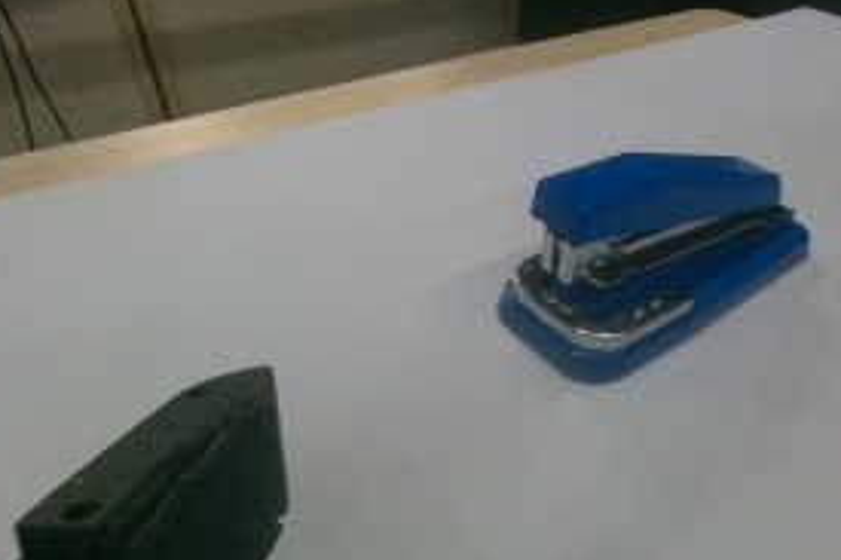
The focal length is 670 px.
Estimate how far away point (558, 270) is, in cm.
21.2
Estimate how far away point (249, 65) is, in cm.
136.7
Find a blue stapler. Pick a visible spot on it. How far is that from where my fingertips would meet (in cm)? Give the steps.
Where the fingertips would meet: at (567, 396), depth ≈ 11.4 cm
Blue stapler: at (674, 234), depth ≈ 24.0 cm
Forward = object depth - fingertip depth = 24.0 - 11.4 = 12.6 cm
Right of the fingertips ≈ 4.9 cm
Down from the fingertips ≈ -5.0 cm
Distance = √(forward² + right² + down²) = √(12.6² + 4.9² + (-5.0)²) = 14.4 cm
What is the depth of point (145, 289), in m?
0.251
